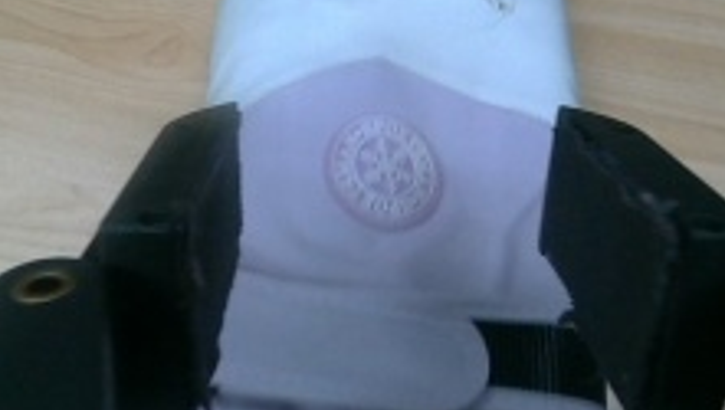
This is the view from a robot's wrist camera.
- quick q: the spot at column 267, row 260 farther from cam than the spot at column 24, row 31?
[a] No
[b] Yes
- a
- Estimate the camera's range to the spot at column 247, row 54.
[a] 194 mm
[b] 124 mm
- a
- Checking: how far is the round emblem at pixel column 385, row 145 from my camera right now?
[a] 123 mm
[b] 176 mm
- b
